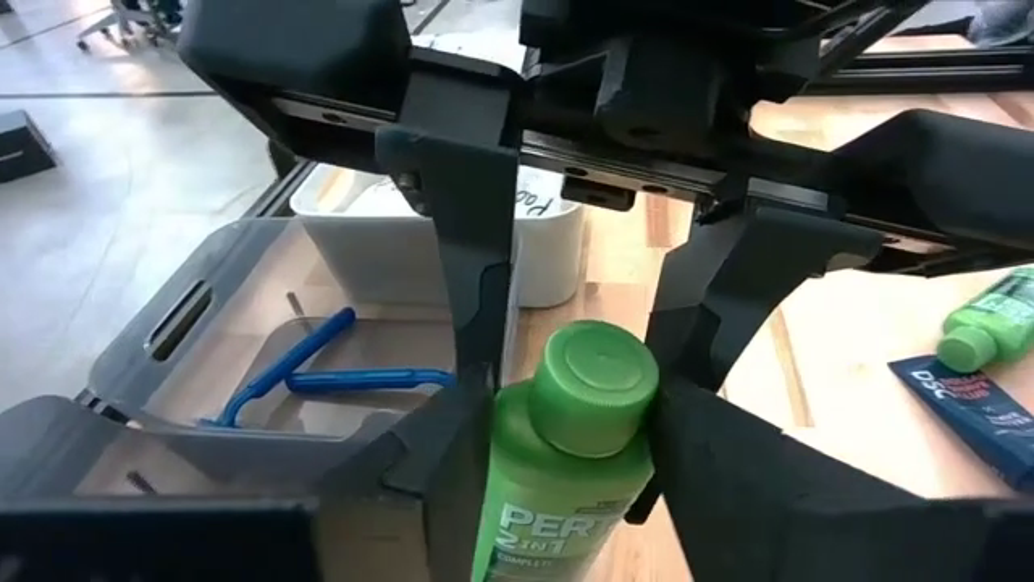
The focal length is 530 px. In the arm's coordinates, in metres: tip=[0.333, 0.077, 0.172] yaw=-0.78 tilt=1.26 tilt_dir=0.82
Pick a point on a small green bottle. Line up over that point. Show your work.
Small green bottle: pixel (569, 469)
Going straight down, the gripper lands at: (570, 387)
Error right in the picture: about -0.001 m
Error up in the picture: about -0.016 m
Picture right, in the arm's axes = (cos(yaw), sin(yaw)) = (cos(-0.78), sin(-0.78)) = (0.711, -0.703)
Picture up, in the arm's axes = (-sin(yaw), cos(yaw)) = (0.703, 0.711)
Move = error right * picture right + error up * picture up = -0.001 * (0.711, -0.703) + (-0.016) * (0.703, 0.711) = (-0.012, -0.011) m
Goal = tip + move = (0.333, 0.077) + (-0.012, -0.011) = (0.321, 0.066) m
Length of the move = sqrt((-0.012)^2 + (-0.011)^2) = 0.016 m
Lined up already (within 0.02 m)? 0.016 < 0.02, so yes
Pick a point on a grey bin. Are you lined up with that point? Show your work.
Grey bin: pixel (163, 348)
Going straight down, the gripper lands at: (570, 387)
Error right in the picture: about -0.218 m
Error up in the picture: about 0.133 m
Picture right, in the arm's axes = (cos(yaw), sin(yaw)) = (cos(-0.78), sin(-0.78)) = (0.711, -0.703)
Picture up, in the arm's axes = (-sin(yaw), cos(yaw)) = (0.703, 0.711)
Move = error right * picture right + error up * picture up = -0.218 * (0.711, -0.703) + 0.133 * (0.703, 0.711) = (-0.061, 0.248) m
Goal = tip + move = (0.333, 0.077) + (-0.061, 0.248) = (0.272, 0.325) m
Length of the move = sqrt((-0.061)^2 + 0.248^2) = 0.255 m
Lined up (within 0.02 m)? 0.255 >= 0.02, so no
